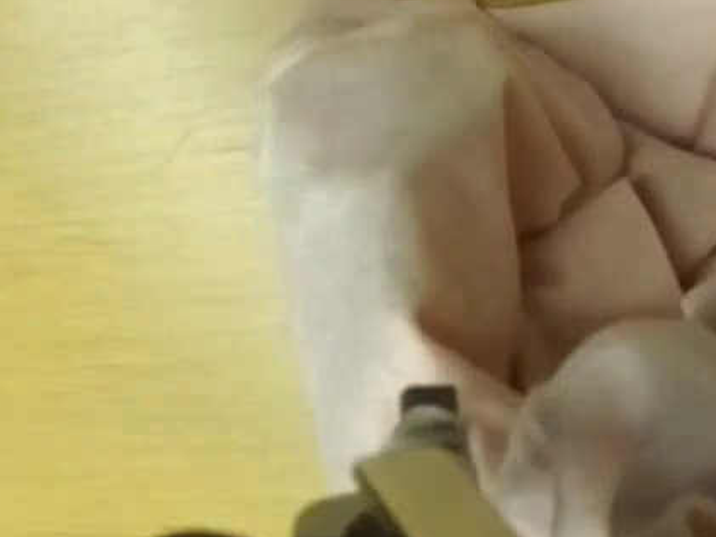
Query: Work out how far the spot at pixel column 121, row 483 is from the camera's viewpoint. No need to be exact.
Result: 43 centimetres
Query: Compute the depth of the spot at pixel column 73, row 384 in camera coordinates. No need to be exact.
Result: 41 centimetres
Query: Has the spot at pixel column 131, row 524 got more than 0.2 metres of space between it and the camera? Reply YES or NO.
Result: YES
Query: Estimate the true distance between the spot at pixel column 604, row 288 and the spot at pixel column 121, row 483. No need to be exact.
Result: 23 centimetres
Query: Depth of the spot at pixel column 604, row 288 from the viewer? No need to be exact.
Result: 26 centimetres
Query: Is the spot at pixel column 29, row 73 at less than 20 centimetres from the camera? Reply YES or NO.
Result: NO
